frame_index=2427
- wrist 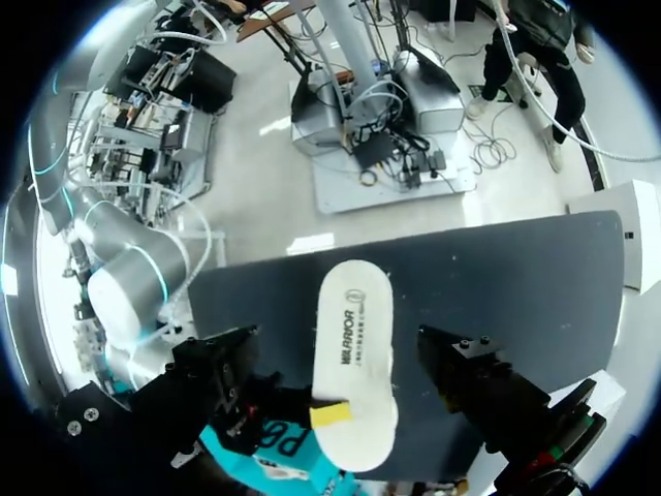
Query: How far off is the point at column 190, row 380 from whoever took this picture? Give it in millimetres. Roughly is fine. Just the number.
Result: 49
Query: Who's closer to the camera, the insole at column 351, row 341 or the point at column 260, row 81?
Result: insole at column 351, row 341
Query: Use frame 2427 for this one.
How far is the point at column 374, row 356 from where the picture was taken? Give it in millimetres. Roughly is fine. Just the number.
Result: 176
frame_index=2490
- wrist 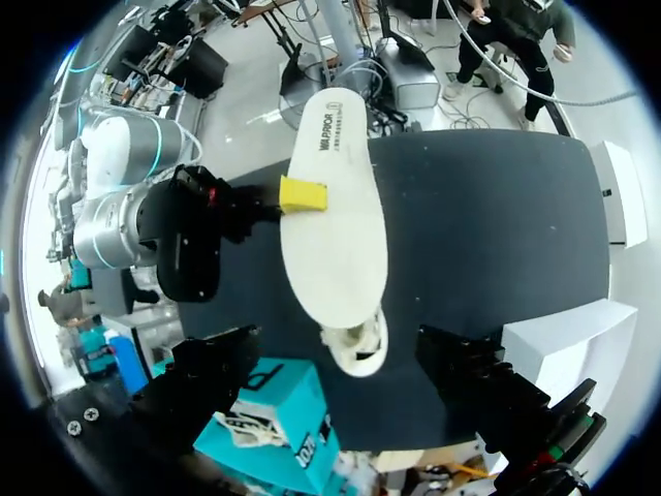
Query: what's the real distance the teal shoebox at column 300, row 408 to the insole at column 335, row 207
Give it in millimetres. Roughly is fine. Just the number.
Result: 324
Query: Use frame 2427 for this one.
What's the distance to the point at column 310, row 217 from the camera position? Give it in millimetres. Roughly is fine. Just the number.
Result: 1214
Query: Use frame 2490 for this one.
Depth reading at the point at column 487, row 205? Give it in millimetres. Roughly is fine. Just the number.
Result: 306
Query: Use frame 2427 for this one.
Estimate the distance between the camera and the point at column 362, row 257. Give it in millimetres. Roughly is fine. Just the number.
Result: 362
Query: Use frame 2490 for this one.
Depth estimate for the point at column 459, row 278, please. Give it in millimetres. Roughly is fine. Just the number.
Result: 323
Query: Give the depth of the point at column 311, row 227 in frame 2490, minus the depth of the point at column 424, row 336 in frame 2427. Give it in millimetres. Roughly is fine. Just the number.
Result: 73
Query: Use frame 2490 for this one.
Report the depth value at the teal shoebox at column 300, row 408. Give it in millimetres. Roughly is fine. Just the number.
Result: 294
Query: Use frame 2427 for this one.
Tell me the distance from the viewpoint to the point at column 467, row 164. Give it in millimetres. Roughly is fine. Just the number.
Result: 842
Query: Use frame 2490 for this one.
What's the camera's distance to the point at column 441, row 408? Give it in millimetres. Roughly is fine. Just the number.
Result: 326
